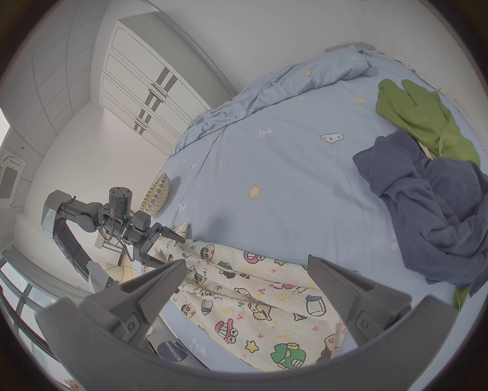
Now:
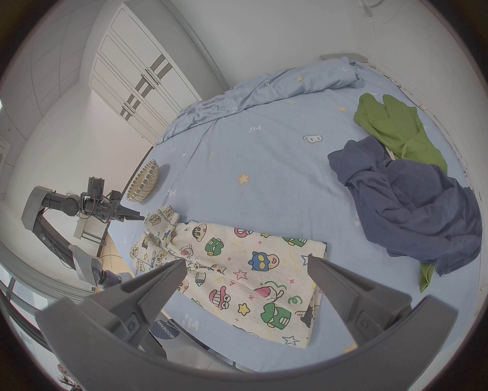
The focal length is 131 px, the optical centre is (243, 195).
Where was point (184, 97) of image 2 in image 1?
[193, 107]
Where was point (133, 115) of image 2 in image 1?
[146, 129]
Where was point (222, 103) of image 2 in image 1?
[229, 109]
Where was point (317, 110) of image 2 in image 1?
[332, 104]
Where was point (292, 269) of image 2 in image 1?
[312, 306]
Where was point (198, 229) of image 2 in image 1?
[206, 250]
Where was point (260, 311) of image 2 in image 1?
[271, 351]
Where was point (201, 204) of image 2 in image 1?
[210, 221]
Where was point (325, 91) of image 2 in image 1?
[338, 83]
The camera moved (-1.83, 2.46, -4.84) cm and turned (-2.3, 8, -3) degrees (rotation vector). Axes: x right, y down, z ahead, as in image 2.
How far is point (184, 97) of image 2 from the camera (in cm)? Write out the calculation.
Match in image 1: (193, 107)
Lens distortion: too large to triangulate
Depth by eye ≈ 114.1 cm
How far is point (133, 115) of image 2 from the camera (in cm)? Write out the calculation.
Match in image 1: (146, 129)
Lens distortion: too large to triangulate
Depth by eye ≈ 144.4 cm
